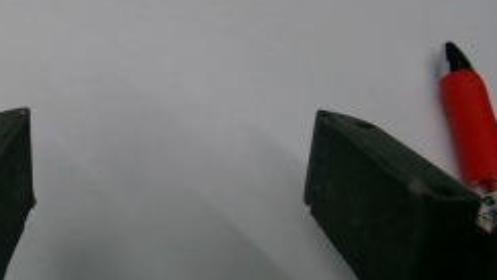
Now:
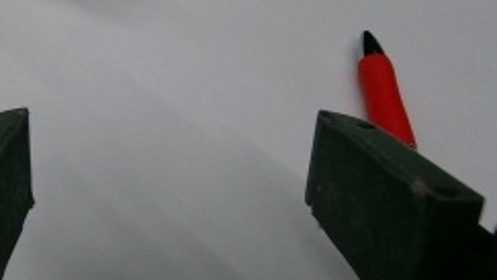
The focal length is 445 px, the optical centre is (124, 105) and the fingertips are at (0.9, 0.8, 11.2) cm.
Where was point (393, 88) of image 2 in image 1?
[485, 108]
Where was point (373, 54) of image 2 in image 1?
[459, 69]
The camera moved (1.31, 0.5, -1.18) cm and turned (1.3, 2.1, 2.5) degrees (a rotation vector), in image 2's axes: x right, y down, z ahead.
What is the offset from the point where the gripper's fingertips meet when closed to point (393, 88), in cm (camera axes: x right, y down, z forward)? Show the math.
Same point in image 1: (485, 108)
Lens distortion: small
With the camera's turn undone = (485, 108) rotated by (-1.3, -2.1, -2.5) degrees = (459, 103)
Parallax in x = 459 - 393 = 66 px
Pixels from centre = 459 - 124 = 335 px
Depth = (focal length · move right - pixels from centre · move ahead) / parallax = (445 · 1.31 - 335 · (-1.18)) / 66 = (582.95 - (-395.3)) / 66 = 978.25 / 66 = 14.8 cm
Right of the camera = (x - centre x) · depth / focal length = (393 - 124) · 14.8 / 445 = 8.9 cm
Down from the camera = (y - centre y) · depth / focal length = (88 - 105) · 14.8 / 445 = -0.6 cm
From the fingertips = (right, down, depth) - fingertips = (8.9, -0.6, 14.8) - (0.9, 0.8, 11.2) = (8.0, -1.4, 3.6) cm
Would closing now pinch that exact spot? no
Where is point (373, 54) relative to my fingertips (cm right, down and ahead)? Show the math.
Same point in image 1: (459, 69)
Lens distortion: small
With the camera's turn undone = (459, 69) rotated by (-1.3, -2.1, -2.5) degrees = (432, 66)
Parallax in x = 432 - 373 = 59 px
Pixels from centre = 432 - 124 = 308 px
Depth = (focal length · move right - pixels from centre · move ahead) / parallax = (445 · 1.31 - 308 · (-1.18)) / 59 = (582.95 - (-363.44)) / 59 = 946.39 / 59 = 16.0 cm
Right of the camera = (x - centre x) · depth / focal length = (373 - 124) · 16.0 / 445 = 9.0 cm
Down from the camera = (y - centre y) · depth / focal length = (54 - 105) · 16.0 / 445 = -1.8 cm
From the fingertips = (right, down, depth) - fingertips = (9.0, -1.8, 16.0) - (0.9, 0.8, 11.2) = (8.1, -2.6, 4.8) cm
Would closing now pinch that exact spot? no
